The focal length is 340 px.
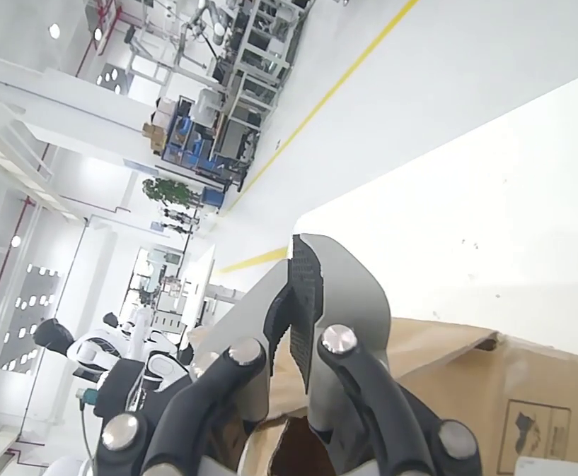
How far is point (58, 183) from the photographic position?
6.84 metres

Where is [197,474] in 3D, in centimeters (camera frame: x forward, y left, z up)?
(5.8, 1.7, -4.3)

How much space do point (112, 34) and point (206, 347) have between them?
26.543 ft

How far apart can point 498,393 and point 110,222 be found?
25.639 ft

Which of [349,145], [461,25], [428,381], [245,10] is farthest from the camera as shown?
[245,10]

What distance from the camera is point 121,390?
0.33 meters

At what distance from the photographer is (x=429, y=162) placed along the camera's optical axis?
19.17 inches

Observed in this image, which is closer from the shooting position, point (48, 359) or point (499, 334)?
point (499, 334)

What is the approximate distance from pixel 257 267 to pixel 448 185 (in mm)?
3027

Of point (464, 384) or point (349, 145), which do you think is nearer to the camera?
point (464, 384)

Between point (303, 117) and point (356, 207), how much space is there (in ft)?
9.71

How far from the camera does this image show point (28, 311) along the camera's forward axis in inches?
258.40

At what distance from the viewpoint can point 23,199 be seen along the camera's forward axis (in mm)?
6934

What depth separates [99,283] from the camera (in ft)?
21.64

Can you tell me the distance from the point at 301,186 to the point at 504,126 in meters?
2.54

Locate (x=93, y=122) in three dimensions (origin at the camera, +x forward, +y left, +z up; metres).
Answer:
(5.381, 3.064, 1.795)

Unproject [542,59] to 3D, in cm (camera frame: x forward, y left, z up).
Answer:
(103.4, -79.9, 56.8)

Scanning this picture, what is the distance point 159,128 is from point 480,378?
594.8 cm

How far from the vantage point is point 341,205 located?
2.412 feet

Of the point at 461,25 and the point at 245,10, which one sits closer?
the point at 461,25

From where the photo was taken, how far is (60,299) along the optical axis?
660.1cm

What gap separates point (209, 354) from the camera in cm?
8.3

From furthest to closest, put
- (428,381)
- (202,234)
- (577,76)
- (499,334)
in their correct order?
(202,234)
(577,76)
(428,381)
(499,334)
